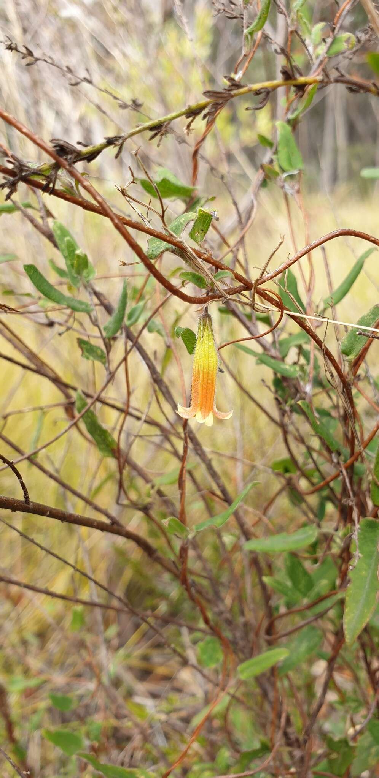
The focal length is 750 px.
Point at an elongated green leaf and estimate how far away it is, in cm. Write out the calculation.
Position in the image: (283, 541)
Endpoints: (244, 547), (317, 535)
Size in pixels = sqrt((317 - 244)^2 + (547 - 535)^2) = 74 px
Actual size: about 2.7 cm
Depth = focal length * actual size / size in pixels = 750 * 2.7 / 74 = 27.4 cm
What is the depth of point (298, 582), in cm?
30.6
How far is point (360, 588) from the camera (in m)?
0.239
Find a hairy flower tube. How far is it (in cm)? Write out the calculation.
Position in the image: (203, 377)
Endpoints: (201, 423), (206, 313)
Size in pixels = sqrt((206 - 201)^2 + (423 - 313)^2) = 110 px
Actual size: about 3.2 cm
Depth = focal length * actual size / size in pixels = 750 * 3.2 / 110 = 21.8 cm
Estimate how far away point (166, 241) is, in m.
0.205
